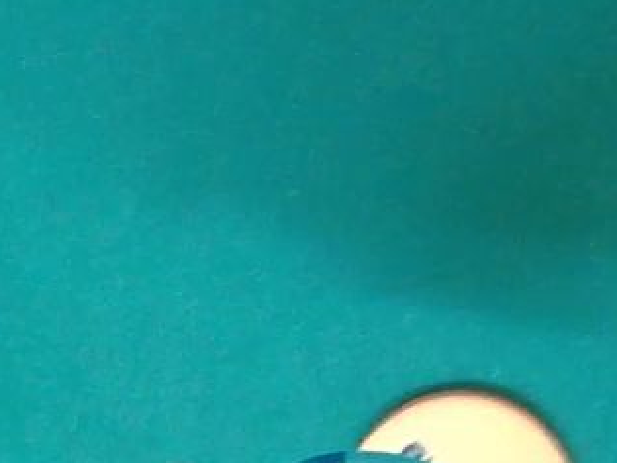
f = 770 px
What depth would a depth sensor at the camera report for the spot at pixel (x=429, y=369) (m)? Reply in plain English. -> I'd say 0.157 m.
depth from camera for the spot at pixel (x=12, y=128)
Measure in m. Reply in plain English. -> The camera is 0.161 m from the spot at pixel (x=12, y=128).
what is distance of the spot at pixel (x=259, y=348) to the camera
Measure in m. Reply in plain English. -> The spot at pixel (x=259, y=348) sits about 0.161 m away.
